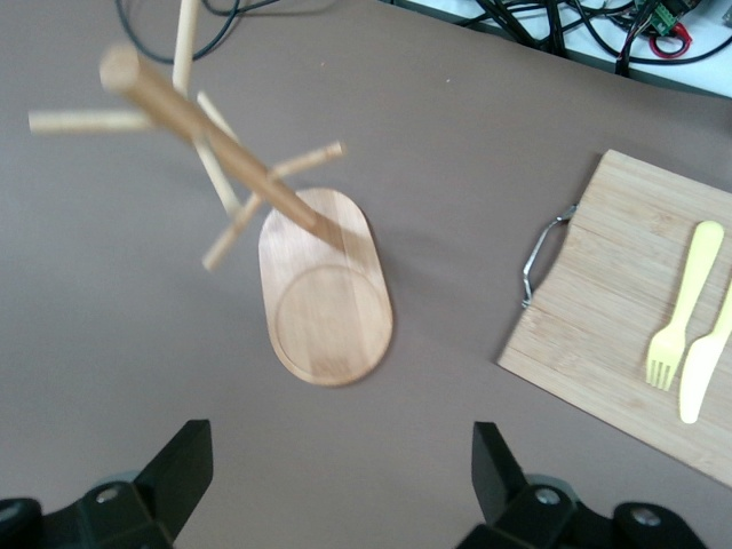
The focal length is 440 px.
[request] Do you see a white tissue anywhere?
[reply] Nope.
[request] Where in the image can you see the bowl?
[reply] Not visible.
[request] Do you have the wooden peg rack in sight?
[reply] Yep.
